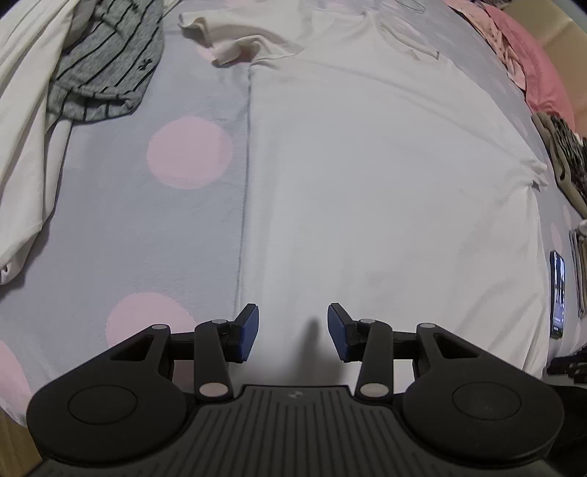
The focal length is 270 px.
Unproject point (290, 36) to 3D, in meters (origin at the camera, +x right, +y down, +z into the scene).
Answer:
(-0.006, -0.262, 0.270)

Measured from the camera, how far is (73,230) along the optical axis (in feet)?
0.533

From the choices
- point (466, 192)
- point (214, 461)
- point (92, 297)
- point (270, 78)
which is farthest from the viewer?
point (466, 192)

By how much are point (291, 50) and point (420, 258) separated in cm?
27.3

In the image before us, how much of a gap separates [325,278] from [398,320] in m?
0.076

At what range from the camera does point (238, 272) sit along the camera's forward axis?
0.627 ft

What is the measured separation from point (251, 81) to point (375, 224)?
186 millimetres

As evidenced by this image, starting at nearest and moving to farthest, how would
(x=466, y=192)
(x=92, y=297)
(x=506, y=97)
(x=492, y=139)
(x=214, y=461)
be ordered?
1. (x=214, y=461)
2. (x=92, y=297)
3. (x=466, y=192)
4. (x=492, y=139)
5. (x=506, y=97)

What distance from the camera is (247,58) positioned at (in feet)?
0.811

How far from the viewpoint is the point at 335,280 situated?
0.208m

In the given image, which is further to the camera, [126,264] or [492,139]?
[492,139]

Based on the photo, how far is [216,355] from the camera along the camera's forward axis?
7.7cm

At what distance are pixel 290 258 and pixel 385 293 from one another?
0.085 m

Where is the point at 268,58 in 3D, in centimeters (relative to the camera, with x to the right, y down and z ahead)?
(-2.9, -20.8, 25.2)

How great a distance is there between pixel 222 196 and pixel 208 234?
32 mm

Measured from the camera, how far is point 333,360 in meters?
0.191

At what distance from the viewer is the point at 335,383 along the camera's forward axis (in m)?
0.187

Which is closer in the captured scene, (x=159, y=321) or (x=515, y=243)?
(x=159, y=321)

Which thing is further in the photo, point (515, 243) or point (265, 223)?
point (515, 243)

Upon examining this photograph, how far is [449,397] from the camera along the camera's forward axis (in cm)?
5.1

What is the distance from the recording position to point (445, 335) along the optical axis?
84mm

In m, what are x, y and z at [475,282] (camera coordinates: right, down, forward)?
(0.199, 0.040, 0.252)

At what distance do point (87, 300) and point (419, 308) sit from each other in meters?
0.273
